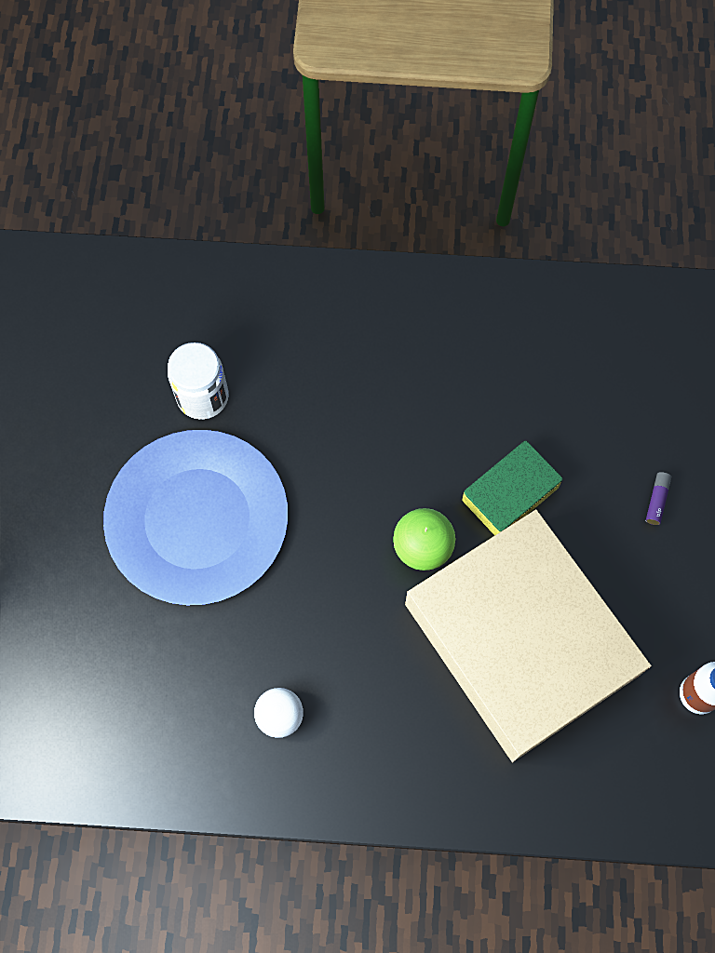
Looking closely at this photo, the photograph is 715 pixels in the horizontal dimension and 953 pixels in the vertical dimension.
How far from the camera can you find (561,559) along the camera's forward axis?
1.419m

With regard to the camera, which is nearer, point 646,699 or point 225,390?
point 646,699

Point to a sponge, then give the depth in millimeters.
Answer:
(512,488), 1485 millimeters

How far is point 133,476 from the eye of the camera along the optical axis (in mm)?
1511

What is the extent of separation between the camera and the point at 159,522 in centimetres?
150.0

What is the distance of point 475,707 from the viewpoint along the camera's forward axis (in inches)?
56.14

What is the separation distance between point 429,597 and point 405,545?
72mm

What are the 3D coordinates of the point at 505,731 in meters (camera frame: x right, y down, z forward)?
(0.167, 0.286, 1.353)

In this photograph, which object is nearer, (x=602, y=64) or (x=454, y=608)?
(x=454, y=608)

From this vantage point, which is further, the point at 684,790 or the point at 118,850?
the point at 118,850

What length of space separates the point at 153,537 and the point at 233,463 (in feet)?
0.445

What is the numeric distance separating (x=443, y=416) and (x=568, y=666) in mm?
367

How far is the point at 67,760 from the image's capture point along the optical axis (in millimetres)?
1407

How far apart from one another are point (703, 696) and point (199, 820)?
59.0 centimetres

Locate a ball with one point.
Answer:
(278,712)

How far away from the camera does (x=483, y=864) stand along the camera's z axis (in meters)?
2.041

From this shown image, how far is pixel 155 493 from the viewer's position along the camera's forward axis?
151.3 cm

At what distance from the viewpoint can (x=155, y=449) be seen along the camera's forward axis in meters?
1.522

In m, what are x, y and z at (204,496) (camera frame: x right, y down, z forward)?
(-0.192, 0.025, 1.512)
